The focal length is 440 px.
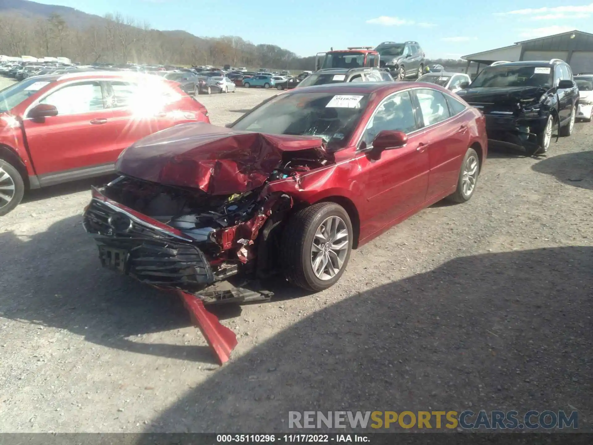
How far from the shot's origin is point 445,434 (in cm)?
235

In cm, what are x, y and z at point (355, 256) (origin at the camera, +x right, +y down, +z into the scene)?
(60, 35, 448)

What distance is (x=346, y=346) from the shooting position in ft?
9.99

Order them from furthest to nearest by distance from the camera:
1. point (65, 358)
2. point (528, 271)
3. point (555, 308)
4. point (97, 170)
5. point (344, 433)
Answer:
1. point (97, 170)
2. point (528, 271)
3. point (555, 308)
4. point (65, 358)
5. point (344, 433)

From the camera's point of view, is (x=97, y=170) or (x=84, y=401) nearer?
(x=84, y=401)

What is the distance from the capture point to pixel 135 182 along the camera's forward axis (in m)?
3.86

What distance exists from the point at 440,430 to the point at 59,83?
20.8ft

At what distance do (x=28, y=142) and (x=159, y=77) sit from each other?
8.99 feet

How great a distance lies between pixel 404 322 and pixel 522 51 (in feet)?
141

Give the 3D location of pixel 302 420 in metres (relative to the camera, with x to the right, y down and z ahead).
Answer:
(0.03, 1.10, 2.44)

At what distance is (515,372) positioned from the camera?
2773 millimetres

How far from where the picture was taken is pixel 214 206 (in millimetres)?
3426

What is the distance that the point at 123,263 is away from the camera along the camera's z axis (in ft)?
10.2

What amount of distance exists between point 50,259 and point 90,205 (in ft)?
4.33

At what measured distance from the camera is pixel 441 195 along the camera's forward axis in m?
5.34

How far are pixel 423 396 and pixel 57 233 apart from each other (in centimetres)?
433

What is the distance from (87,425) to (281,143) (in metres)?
2.30

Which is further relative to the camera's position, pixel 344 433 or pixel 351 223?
pixel 351 223

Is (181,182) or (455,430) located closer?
(455,430)

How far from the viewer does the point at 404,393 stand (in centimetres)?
262

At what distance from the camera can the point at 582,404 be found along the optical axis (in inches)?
99.1

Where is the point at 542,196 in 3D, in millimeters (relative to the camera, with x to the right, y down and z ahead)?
(3568, -383, 6383)

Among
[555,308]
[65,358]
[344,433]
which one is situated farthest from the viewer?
[555,308]
